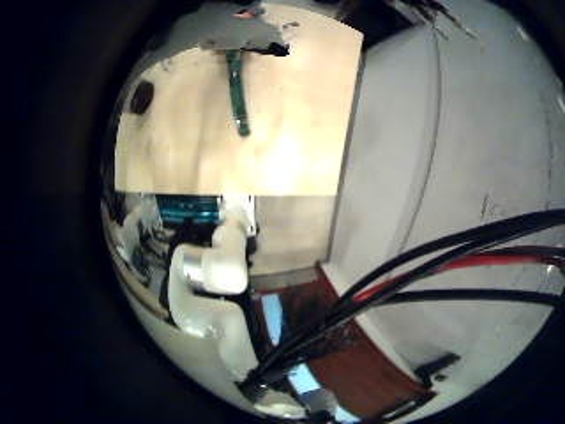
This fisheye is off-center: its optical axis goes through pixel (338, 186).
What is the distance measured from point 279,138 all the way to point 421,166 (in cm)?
68.8

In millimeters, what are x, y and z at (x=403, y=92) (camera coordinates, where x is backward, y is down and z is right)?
(-697, -615, 419)

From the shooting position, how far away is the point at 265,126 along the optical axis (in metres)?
0.351

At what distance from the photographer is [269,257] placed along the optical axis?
1203 millimetres

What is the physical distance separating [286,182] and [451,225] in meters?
0.735

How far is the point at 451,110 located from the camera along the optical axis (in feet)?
1.557

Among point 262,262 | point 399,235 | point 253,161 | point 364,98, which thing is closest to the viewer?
point 253,161

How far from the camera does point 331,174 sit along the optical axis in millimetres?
512

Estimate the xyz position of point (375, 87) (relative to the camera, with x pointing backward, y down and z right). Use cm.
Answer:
(-88.0, -79.1, 28.5)

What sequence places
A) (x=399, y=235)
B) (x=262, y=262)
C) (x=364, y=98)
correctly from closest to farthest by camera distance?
1. (x=399, y=235)
2. (x=364, y=98)
3. (x=262, y=262)

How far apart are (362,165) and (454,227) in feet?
2.487

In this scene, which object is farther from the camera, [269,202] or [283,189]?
[269,202]

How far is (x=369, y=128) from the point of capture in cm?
96.7

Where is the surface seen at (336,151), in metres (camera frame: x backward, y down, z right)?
(-0.494, -0.136, -0.012)

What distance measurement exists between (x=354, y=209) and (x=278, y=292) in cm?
123.3

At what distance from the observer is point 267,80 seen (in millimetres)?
304

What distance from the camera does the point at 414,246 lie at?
0.654m

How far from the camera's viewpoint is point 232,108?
283mm

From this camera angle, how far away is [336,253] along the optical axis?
1394mm

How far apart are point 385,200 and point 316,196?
67.3 cm

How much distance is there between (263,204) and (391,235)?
1038mm

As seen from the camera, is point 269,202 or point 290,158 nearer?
point 290,158
